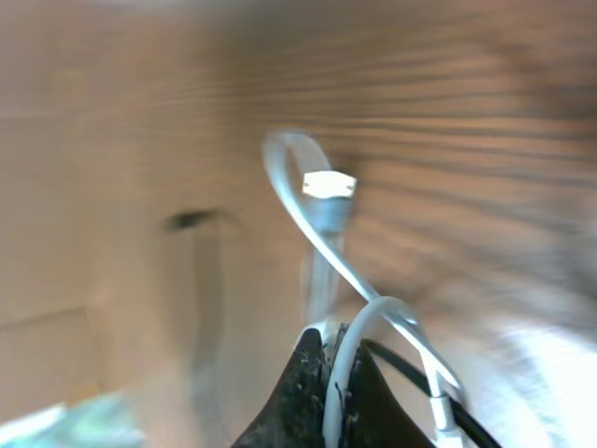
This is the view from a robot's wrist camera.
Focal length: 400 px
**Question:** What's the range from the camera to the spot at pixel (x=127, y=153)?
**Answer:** 51.8 cm from the camera.

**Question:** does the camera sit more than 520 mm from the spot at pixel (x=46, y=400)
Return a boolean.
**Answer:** true

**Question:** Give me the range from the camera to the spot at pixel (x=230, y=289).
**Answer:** The depth is 32.7 cm.

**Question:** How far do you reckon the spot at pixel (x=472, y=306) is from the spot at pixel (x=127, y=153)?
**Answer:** Just about 47.7 cm.

